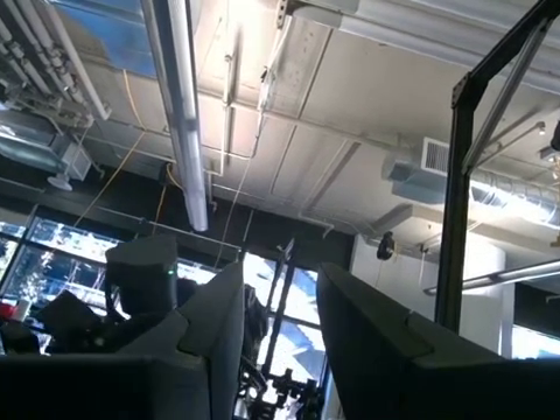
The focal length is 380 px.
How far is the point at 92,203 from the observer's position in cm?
384.1

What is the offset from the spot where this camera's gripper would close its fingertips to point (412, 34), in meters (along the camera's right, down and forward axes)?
(0.547, -0.753, 1.506)

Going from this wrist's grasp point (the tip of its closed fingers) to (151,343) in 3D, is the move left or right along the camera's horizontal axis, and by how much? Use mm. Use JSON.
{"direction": "left", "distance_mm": 23}

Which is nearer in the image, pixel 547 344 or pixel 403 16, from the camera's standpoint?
pixel 403 16

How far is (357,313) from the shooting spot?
7.8 cm

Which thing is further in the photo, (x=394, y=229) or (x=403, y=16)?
(x=394, y=229)

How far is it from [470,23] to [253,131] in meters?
1.715

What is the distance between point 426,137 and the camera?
2.705 m

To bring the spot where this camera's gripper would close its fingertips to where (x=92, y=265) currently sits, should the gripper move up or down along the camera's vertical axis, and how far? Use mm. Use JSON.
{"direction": "down", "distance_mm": 535}

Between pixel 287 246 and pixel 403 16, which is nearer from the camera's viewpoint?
pixel 403 16

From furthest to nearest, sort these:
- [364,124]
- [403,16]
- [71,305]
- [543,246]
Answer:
[543,246] → [364,124] → [403,16] → [71,305]

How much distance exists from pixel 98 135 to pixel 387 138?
2.585 metres

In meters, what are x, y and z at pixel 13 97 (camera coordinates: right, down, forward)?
(-1.975, -0.836, 2.644)

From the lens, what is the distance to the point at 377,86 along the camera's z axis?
2.404 m

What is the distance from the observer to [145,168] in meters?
3.793

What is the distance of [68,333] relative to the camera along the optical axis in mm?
276

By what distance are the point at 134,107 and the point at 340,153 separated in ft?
5.561

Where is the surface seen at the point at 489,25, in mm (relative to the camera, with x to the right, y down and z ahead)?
(849, -752, 1595)

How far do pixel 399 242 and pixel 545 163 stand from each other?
160.2 cm

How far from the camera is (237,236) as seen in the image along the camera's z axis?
4004 millimetres

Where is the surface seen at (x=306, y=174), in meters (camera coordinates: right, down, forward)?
(0.227, -0.316, 3.397)

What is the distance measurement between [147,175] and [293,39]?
2.360 meters

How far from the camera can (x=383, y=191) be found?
3.374 metres

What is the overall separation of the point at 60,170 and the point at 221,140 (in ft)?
5.715

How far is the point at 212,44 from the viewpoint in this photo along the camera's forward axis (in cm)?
232.3

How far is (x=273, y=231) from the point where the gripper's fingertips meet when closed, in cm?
398.9

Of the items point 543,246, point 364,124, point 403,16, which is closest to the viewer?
point 403,16
